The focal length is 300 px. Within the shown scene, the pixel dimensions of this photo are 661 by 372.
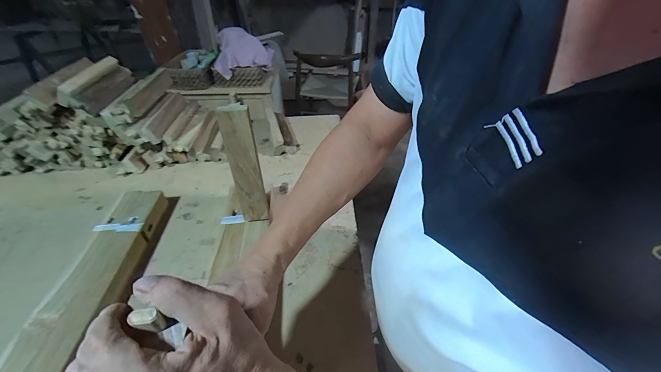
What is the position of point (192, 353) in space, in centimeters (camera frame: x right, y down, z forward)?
(-8.1, 9.8, 17.5)

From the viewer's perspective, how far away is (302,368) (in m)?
0.41

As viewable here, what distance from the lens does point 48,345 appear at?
0.41 metres

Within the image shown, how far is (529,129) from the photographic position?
17.2 centimetres

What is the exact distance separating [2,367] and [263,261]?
1.311ft

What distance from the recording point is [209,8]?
5.670ft

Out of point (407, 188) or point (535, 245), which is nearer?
point (535, 245)

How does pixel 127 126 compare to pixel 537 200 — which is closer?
pixel 537 200

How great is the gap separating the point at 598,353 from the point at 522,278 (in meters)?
0.05

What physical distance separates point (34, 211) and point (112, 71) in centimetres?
40.2

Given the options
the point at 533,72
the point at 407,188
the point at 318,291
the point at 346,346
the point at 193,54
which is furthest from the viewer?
the point at 193,54

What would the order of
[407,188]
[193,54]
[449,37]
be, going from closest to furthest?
[449,37] < [407,188] < [193,54]

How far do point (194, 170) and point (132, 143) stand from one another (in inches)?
6.28

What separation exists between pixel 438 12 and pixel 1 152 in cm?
110.3

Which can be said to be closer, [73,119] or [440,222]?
[440,222]

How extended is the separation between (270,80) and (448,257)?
1.72 m

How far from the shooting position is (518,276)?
0.19 meters

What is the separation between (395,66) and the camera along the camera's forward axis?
0.33 metres

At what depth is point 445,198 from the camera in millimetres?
244

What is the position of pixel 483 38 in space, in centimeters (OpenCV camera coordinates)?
(10.6, -10.2, 20.6)

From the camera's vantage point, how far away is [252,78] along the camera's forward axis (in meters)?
1.66

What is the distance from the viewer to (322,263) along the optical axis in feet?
1.78

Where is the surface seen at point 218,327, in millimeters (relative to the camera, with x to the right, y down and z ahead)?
(-72, 91, 191)
